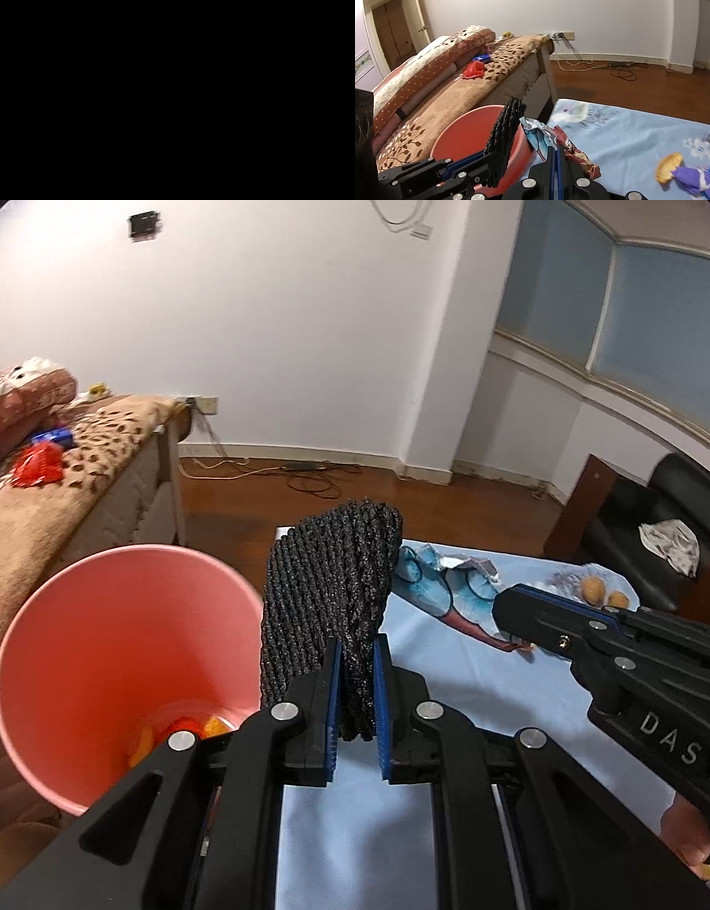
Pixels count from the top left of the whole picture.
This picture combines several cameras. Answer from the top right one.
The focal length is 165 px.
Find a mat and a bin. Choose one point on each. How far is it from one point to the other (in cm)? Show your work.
Mat: pixel (505, 137), depth ≈ 15.0 cm
Bin: pixel (469, 137), depth ≈ 36.6 cm
Difference in the image plane ≈ 17.3 cm
Depth difference = 36.6 − 15.0 = 21.6 cm
Total distance = √(difference in the image plane² + depth difference²) = √(17.3² + 21.6²) = 27.7 cm
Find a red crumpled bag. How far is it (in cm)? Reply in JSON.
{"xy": [474, 70], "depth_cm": 56.3}
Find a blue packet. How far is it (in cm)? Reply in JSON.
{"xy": [482, 57], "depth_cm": 63.6}
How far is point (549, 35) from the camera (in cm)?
163.8
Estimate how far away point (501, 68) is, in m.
0.622
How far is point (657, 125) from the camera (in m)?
0.272
